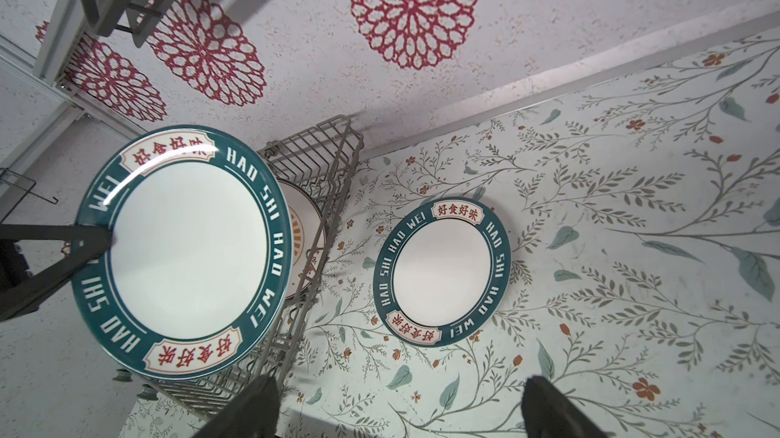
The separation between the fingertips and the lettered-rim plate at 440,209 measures 12 inches.
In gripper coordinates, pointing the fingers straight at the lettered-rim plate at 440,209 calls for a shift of 2 inches to the right and 3 inches down.
